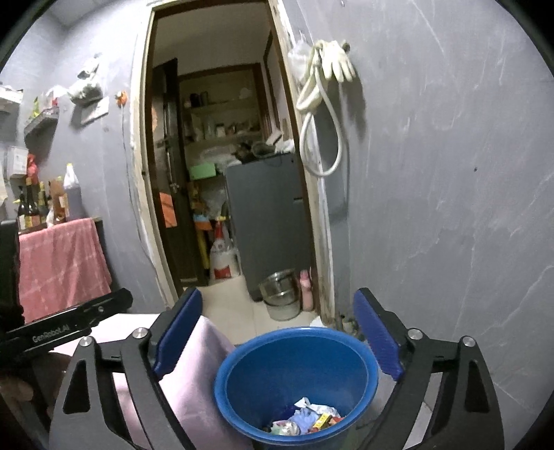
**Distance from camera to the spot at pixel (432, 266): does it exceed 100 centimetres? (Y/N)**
N

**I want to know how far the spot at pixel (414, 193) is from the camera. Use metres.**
approximately 0.461 metres

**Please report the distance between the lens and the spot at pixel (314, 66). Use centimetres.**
approximately 58.9 centimetres

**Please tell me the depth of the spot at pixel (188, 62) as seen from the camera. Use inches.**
approximately 57.0 inches

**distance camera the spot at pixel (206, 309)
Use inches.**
approximately 50.6 inches

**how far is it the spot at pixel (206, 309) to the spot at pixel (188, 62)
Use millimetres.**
approximately 2192 millimetres

